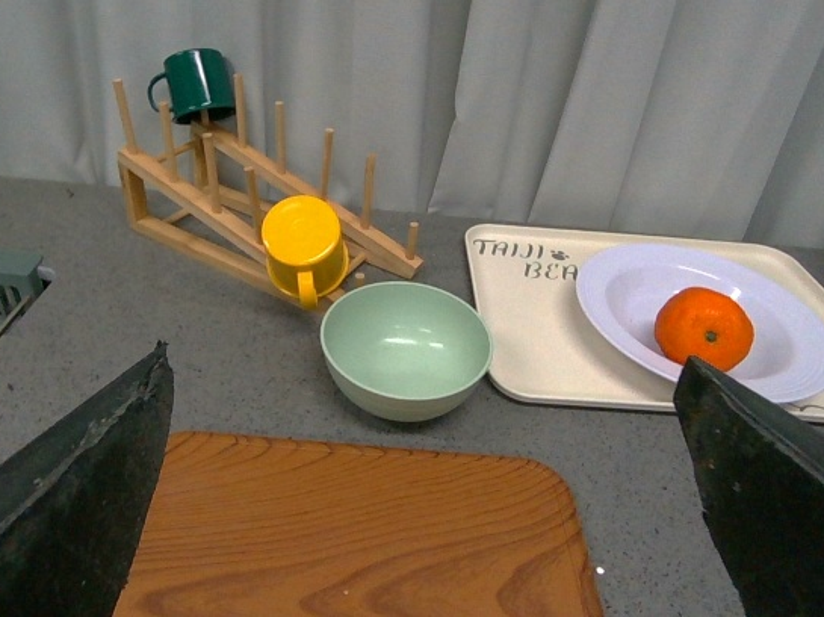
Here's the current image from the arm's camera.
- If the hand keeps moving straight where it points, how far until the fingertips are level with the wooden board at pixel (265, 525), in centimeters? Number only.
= 17.0
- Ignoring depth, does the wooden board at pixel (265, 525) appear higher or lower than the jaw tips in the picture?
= lower
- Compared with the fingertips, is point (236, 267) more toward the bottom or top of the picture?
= top
